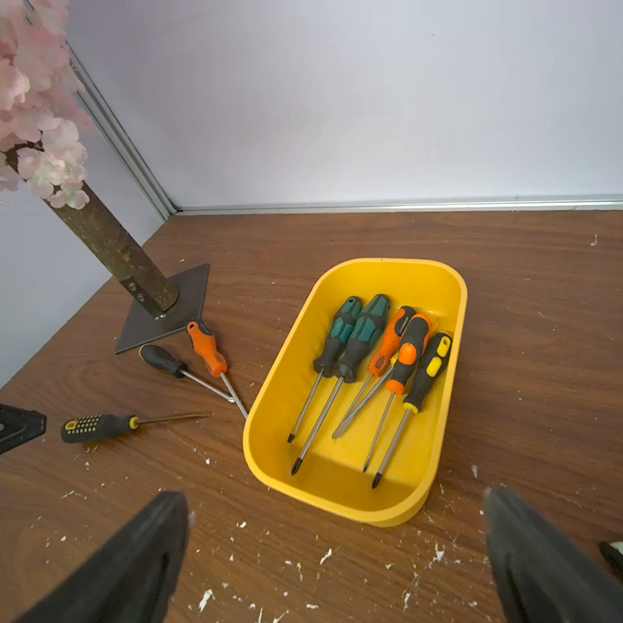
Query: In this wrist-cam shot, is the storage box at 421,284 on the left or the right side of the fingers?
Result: For the storage box at 421,284, it's right.
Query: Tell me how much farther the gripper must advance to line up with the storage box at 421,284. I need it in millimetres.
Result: Approx. 296 mm.
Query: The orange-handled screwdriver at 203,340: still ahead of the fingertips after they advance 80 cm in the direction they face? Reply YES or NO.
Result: NO
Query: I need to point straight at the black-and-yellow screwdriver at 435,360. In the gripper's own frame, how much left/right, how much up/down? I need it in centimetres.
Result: Move 10.4 cm right and 10.4 cm down.
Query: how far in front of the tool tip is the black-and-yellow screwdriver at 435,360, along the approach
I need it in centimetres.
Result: Around 22.8 cm to go.
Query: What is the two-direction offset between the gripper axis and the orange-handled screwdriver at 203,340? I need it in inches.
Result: Move 6.7 in left and 6.1 in down.
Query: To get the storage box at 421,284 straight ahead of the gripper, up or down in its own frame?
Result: You'd move down.
